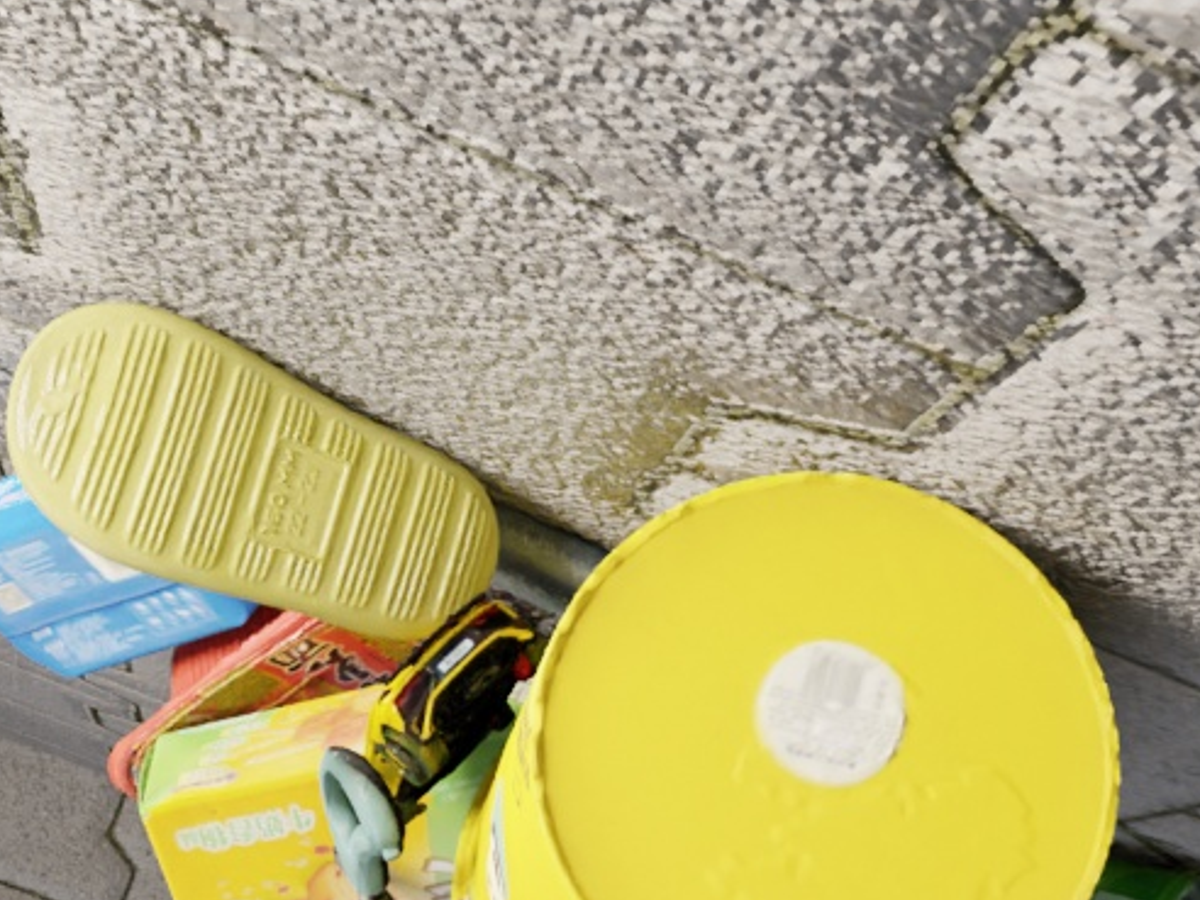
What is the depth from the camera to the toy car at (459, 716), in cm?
86.5
